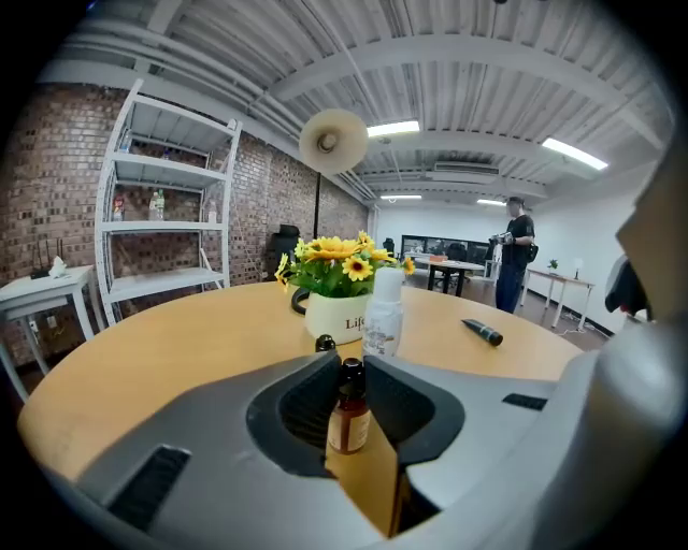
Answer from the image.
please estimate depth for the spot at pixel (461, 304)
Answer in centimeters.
45.3 centimeters.
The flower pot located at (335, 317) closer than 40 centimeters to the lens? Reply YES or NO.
YES.
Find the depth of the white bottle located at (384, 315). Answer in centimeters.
14.5 centimeters.
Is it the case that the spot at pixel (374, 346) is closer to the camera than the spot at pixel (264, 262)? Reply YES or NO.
YES.
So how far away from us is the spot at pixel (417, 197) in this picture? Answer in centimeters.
441.0 centimeters.
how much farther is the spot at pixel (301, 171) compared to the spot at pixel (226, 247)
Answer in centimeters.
150.3 centimeters.
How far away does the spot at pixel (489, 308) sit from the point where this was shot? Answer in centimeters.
41.1 centimeters.
